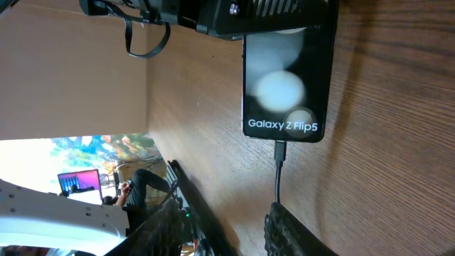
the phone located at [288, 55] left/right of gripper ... right
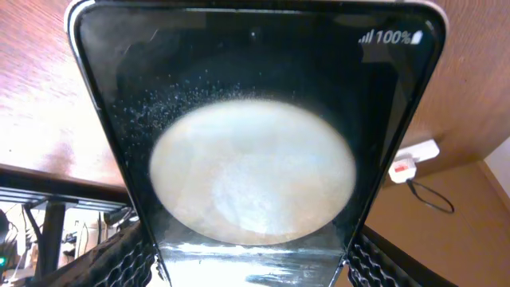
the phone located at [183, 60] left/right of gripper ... left
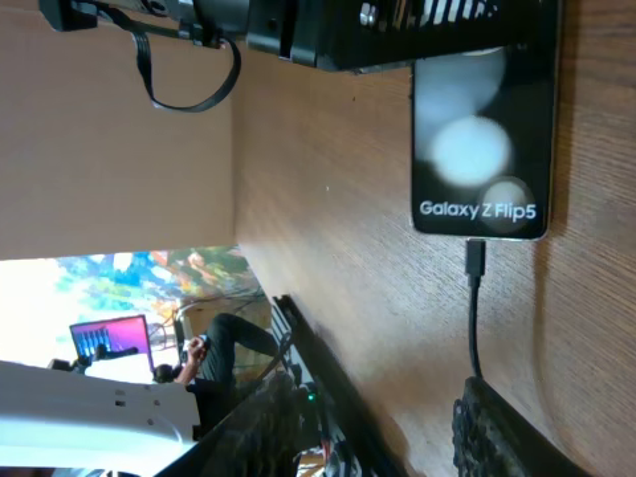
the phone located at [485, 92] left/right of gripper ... right
